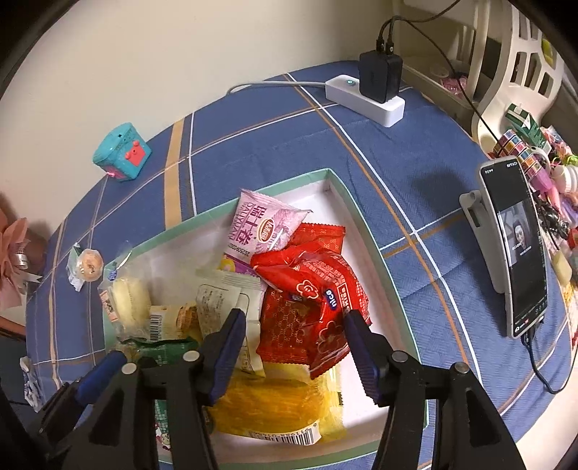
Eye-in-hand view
### Tell me if the red packet at pixel column 318, row 297 is beyond 9 cm from the camera. Reply YES or NO.
YES

### What's the distance from my viewpoint to the yellow packet at pixel column 275, row 405? Answer in cm.
11.3 cm

### Tell me which of the surface at column 258, row 321 and the white power strip at pixel column 365, row 99 sits nearer to the lens.
The surface at column 258, row 321

